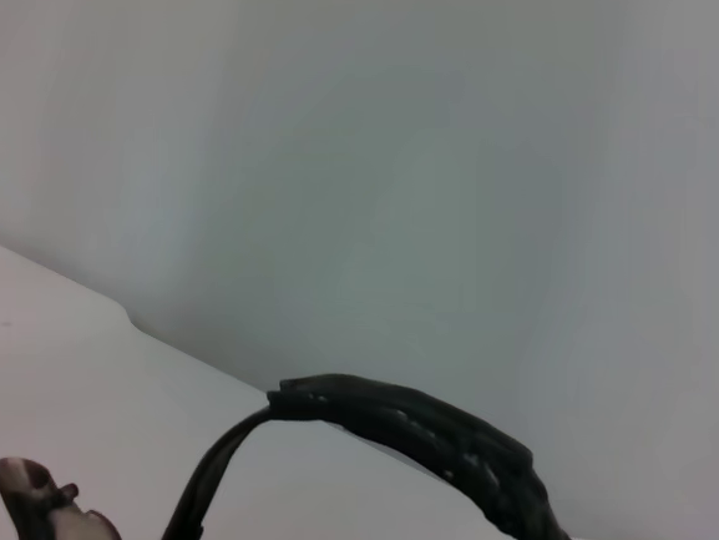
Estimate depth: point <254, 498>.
15.6 in.
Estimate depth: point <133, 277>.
24.1 in.
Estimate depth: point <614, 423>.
16.8 in.
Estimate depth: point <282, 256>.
21.1 in.
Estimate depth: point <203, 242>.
22.5 in.
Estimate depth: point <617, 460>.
16.9 in.
